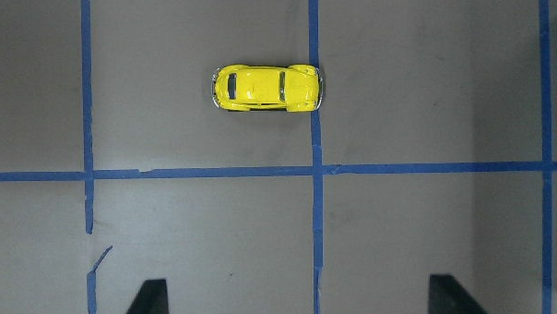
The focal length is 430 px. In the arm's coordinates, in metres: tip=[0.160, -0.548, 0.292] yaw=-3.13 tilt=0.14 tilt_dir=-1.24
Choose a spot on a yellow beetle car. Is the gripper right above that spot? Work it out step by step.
Yellow beetle car: pixel (242, 87)
Where the gripper would land: (289, 197)
Offset right in the picture ≈ -0.046 m
Offset up in the picture ≈ 0.115 m
Picture right, in the arm's axes = (cos(yaw), sin(yaw)) = (cos(-3.13), sin(-3.13)) = (-1.000, -0.012)
Picture up, in the arm's axes = (-sin(yaw), cos(yaw)) = (0.012, -1.000)
Move = offset right × picture right + offset up × picture up = -0.046 × (-1.000, -0.012) + 0.115 × (0.012, -1.000) = (0.047, -0.114) m
Target = tip + move = (0.160, -0.548) + (0.047, -0.114) = (0.207, -0.662) m
Length of the move = √(0.047² + (-0.114)²) = 0.123 m
Lined up (within 0.02 m)? 0.123 ≥ 0.02, so no
